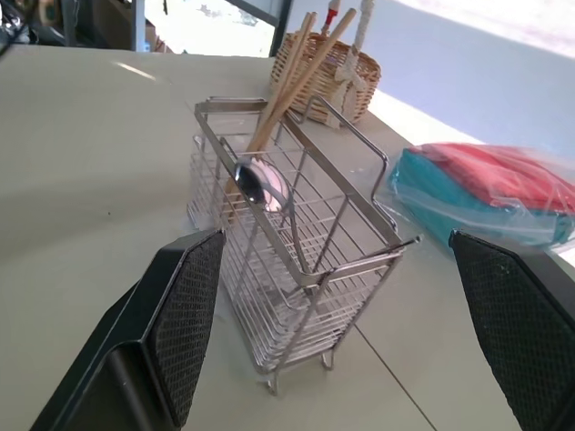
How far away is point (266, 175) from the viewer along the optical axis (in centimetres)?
24.8

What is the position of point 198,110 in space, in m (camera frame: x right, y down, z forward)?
(-0.071, -0.084, 0.286)

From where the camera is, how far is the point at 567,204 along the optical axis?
528mm

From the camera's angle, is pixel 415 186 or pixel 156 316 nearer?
pixel 156 316

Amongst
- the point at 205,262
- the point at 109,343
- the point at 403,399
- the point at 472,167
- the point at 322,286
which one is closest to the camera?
the point at 109,343

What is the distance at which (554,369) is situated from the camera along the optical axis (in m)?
0.063

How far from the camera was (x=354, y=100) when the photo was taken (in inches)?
25.20

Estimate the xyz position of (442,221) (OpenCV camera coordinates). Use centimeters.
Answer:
(20.4, 0.8, 47.3)

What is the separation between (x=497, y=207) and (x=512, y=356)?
1.589 feet

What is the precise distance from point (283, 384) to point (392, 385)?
0.101 meters

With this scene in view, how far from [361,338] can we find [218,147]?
22.1 cm

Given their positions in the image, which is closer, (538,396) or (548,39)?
(538,396)

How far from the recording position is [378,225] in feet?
0.792

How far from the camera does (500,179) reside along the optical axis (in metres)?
0.505

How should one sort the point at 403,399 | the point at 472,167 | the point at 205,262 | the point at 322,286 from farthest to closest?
the point at 472,167 > the point at 403,399 > the point at 322,286 > the point at 205,262

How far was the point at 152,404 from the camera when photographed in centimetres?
6.2

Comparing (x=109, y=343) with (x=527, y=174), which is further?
(x=527, y=174)

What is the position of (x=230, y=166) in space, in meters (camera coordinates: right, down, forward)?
(-0.041, -0.035, 0.258)

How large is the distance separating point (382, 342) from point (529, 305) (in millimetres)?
298

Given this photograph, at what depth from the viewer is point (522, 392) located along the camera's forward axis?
7.0 centimetres

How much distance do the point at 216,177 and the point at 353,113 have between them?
1.451 ft

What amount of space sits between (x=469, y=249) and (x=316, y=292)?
143mm

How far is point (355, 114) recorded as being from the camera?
2.202 feet
